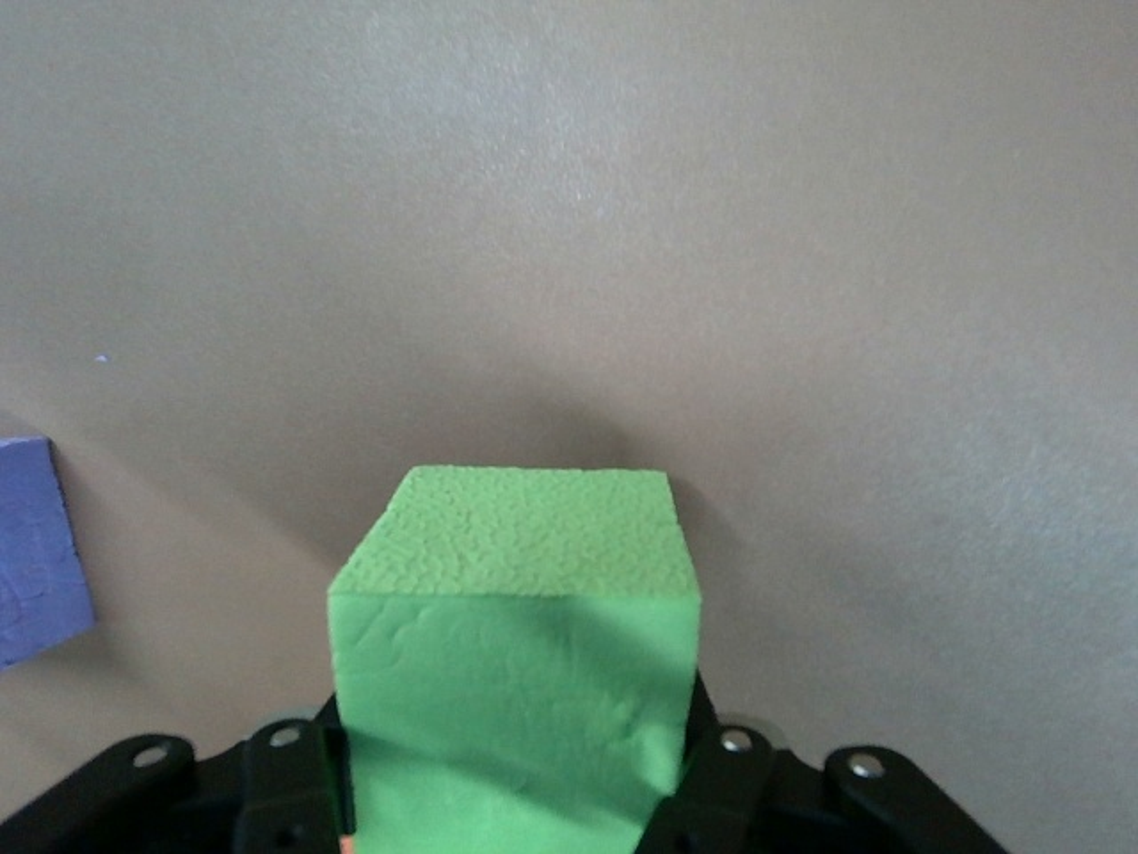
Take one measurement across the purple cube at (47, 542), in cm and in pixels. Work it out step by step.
Actual size ≈ 6.3 cm
Endpoints: (47, 438), (47, 648)
Apparent size = 648 - 438 = 210 px
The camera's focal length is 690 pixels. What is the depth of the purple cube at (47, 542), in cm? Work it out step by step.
Distance from the camera = focal length * actual size / apparent size = 690 * 6.3 / 210 = 20.7 cm
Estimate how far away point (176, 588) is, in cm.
21.1
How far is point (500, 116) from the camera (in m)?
0.167
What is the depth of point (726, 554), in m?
0.180
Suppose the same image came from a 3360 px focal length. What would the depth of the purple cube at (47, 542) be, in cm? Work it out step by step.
Distance from the camera = focal length * actual size / apparent size = 3360 * 6.3 / 210 = 100.8 cm
